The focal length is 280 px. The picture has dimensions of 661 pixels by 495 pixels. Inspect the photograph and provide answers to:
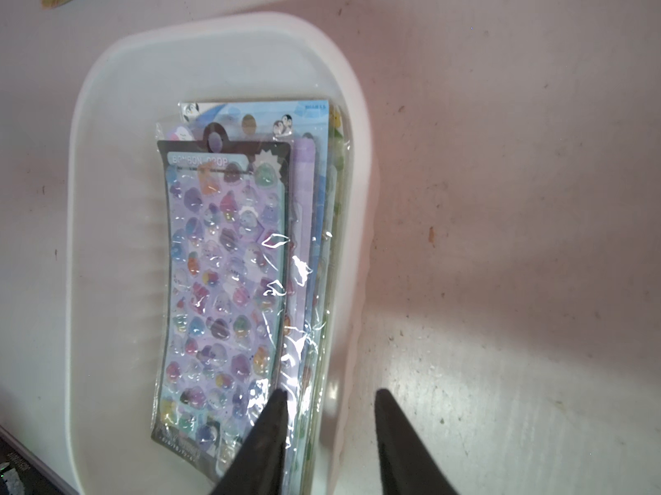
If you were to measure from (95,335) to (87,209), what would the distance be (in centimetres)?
7.4

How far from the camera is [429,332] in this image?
145mm

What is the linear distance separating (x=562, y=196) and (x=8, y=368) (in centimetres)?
56.8

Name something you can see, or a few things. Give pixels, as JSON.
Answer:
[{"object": "box wall", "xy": [350, 342]}]

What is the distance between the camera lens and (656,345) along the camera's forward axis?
0.11m

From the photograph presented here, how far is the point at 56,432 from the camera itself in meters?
0.30

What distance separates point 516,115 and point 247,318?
16.8cm

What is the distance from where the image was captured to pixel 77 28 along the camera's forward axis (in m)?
0.26

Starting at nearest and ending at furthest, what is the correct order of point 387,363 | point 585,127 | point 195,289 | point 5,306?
point 585,127
point 387,363
point 195,289
point 5,306

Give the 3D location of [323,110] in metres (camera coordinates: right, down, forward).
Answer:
(-0.003, -0.064, 0.139)

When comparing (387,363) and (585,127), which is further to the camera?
(387,363)

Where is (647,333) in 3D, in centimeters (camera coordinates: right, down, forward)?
(12.8, 3.2, 11.2)

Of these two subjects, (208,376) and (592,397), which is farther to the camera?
(208,376)

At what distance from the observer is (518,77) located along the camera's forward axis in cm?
12.4

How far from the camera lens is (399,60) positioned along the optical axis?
0.14 meters

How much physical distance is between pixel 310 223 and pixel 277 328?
5.9 cm

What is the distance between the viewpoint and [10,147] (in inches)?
12.38

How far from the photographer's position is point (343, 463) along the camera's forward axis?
6.56 inches
